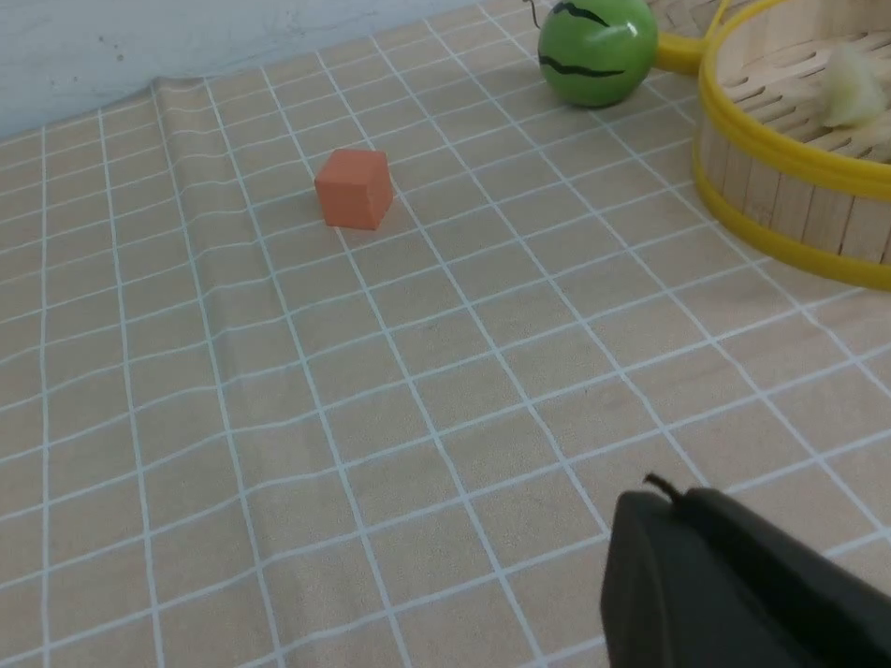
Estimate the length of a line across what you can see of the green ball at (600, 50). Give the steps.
Actual size: about 7.4 cm
Edge pixels: (538, 50), (656, 50)
Size in the image = 656 - 538 = 118 px
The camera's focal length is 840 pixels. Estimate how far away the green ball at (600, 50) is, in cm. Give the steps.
Distance from the camera = focal length * actual size / size in the image = 840 * 7.4 / 118 = 52.7 cm
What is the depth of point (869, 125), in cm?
45.0
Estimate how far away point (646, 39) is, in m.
0.538
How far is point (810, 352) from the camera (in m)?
0.395
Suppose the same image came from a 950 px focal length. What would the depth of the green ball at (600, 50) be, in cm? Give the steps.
Distance from the camera = focal length * actual size / size in the image = 950 * 7.4 / 118 = 59.6 cm
